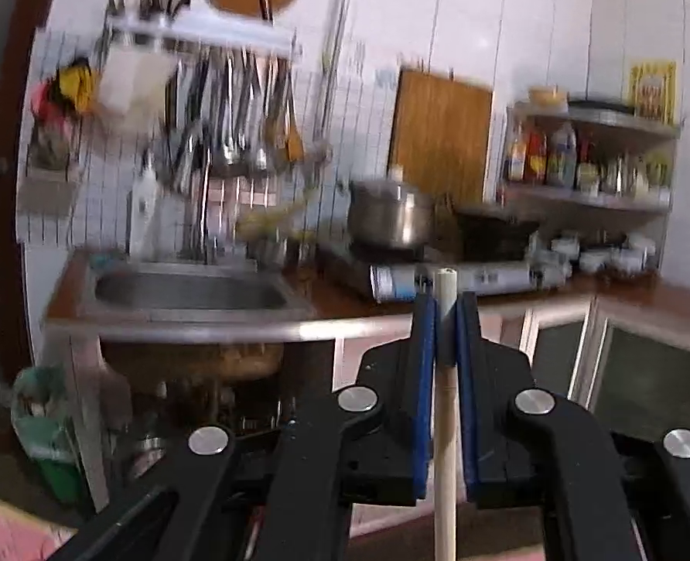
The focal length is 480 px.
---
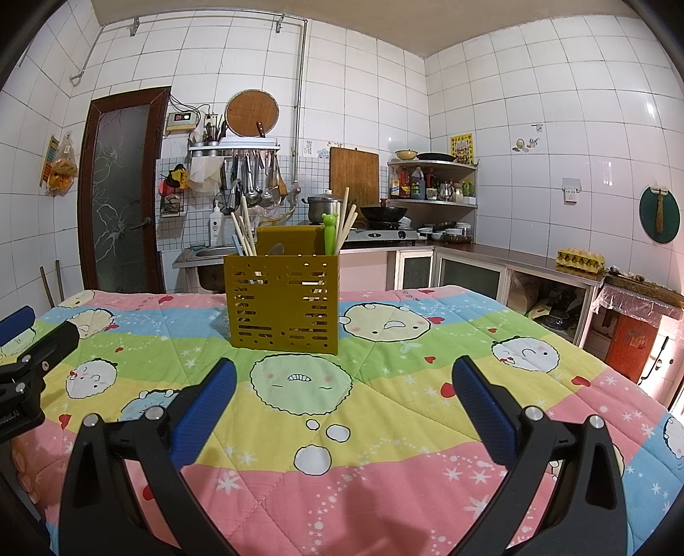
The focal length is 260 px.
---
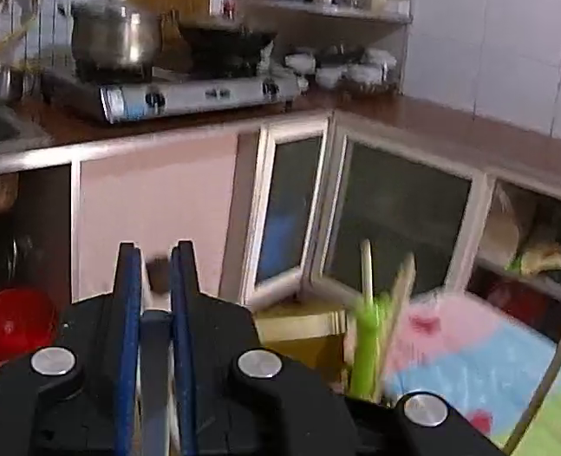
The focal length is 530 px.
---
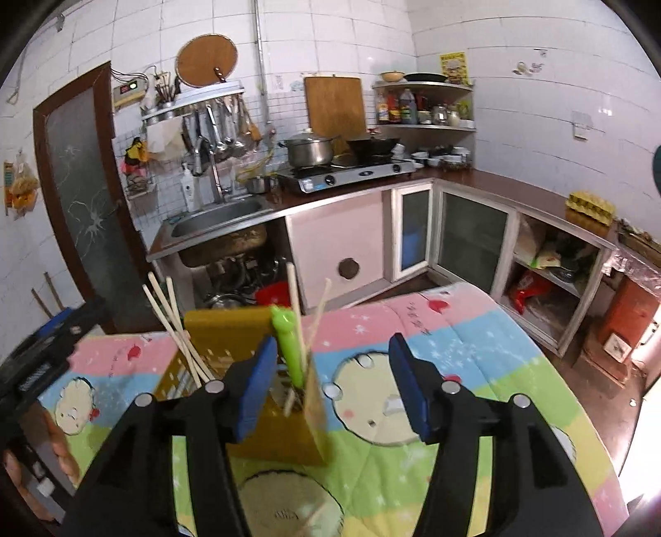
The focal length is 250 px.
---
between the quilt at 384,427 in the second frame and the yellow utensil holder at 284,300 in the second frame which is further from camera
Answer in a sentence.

Out of the quilt at 384,427 in the second frame and the yellow utensil holder at 284,300 in the second frame, the one further from the camera is the yellow utensil holder.

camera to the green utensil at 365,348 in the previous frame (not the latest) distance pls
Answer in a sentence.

Along the camera's viewing axis, the green utensil at 365,348 in the previous frame (not the latest) is 1.0 ft out.

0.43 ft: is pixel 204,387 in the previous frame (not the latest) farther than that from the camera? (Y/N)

N

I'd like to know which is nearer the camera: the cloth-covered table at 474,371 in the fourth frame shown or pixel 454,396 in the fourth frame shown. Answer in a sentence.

Between pixel 454,396 in the fourth frame shown and the cloth-covered table at 474,371 in the fourth frame shown, the nearer to the camera turns out to be pixel 454,396 in the fourth frame shown.

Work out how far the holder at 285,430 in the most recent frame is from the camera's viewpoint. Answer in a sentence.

The camera's distance to the holder at 285,430 in the most recent frame comes out to 0.6 ft.

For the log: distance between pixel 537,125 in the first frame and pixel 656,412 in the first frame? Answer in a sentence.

The distance separating pixel 537,125 in the first frame and pixel 656,412 in the first frame is roughly 4.1 ft.

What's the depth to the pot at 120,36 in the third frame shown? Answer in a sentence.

The range from the camera to the pot at 120,36 in the third frame shown is 4.0 ft.

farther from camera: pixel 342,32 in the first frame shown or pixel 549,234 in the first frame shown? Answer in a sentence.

Between pixel 342,32 in the first frame shown and pixel 549,234 in the first frame shown, the more distant from the lens is pixel 549,234 in the first frame shown.

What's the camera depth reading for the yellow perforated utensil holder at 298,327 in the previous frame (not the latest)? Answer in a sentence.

The depth of the yellow perforated utensil holder at 298,327 in the previous frame (not the latest) is 1.0 ft.

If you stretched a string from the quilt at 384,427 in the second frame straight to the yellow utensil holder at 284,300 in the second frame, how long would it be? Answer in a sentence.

A string stretched from the quilt at 384,427 in the second frame to the yellow utensil holder at 284,300 in the second frame would measure 0.6 ft.

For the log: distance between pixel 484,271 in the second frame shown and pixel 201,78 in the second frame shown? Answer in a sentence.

The Euclidean distance from pixel 484,271 in the second frame shown to pixel 201,78 in the second frame shown measures 7.3 ft.

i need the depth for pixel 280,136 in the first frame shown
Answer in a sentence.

The camera sees pixel 280,136 in the first frame shown at a depth of 4.5 ft.

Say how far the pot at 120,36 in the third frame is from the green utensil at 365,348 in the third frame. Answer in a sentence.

Between the pot at 120,36 in the third frame and the green utensil at 365,348 in the third frame, the distance is 3.8 ft.

